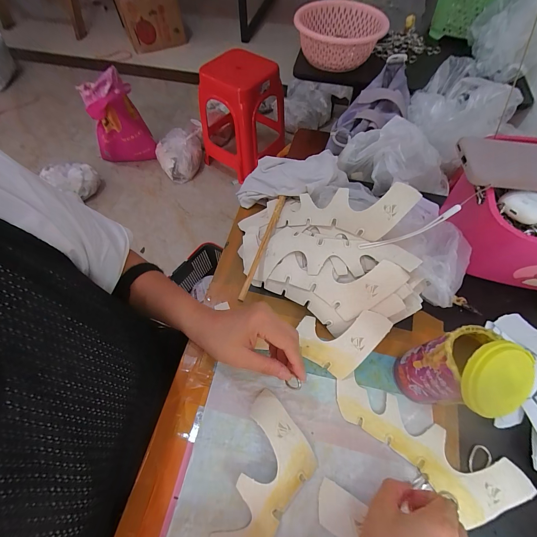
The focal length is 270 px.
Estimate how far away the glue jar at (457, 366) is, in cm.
27.4
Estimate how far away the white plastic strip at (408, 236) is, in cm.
36.0
